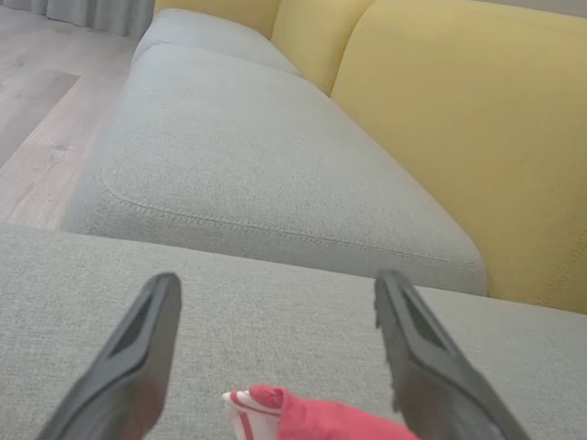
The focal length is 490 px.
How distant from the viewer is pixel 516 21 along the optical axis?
0.885 m

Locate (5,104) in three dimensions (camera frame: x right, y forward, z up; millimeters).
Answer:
(-969, 1624, 391)

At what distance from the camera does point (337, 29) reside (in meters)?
1.646

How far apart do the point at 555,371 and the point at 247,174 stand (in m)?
0.406

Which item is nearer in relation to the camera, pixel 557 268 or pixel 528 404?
pixel 528 404

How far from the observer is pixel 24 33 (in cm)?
264.9

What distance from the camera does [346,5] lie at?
5.379ft

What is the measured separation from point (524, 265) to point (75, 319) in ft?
2.019

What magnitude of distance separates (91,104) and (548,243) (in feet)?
5.622

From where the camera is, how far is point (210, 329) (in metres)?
0.307

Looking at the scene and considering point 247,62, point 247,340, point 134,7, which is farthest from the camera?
point 134,7

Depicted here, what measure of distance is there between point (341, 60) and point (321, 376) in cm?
149.0

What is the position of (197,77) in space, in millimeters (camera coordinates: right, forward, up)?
(-204, 1054, 303)

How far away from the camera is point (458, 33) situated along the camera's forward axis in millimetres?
997

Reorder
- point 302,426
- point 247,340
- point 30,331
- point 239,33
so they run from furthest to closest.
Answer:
point 239,33 → point 247,340 → point 30,331 → point 302,426

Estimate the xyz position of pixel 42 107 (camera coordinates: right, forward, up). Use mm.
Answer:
(-875, 1694, 394)

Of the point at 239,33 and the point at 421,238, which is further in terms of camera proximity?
the point at 239,33

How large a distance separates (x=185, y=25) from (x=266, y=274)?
1.739m

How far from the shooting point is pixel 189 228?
1.798ft

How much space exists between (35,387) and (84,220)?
1.145 ft

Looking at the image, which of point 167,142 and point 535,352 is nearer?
point 535,352

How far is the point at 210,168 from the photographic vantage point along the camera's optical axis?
2.042 ft

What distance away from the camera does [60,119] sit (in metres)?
1.639
